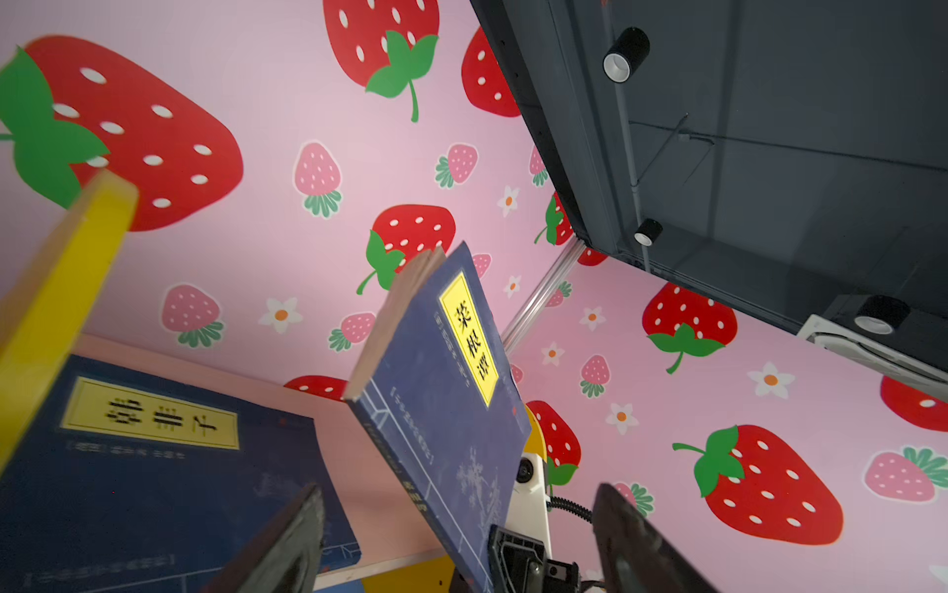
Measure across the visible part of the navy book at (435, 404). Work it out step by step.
Actual size ~ 17.2 cm
Endpoints: (393, 285), (487, 548)
Apparent size = sqrt((487 - 393)**2 + (548 - 285)**2) = 279 px
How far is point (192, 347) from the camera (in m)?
0.477
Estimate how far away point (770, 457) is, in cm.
57.1
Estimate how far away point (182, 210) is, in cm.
40.3
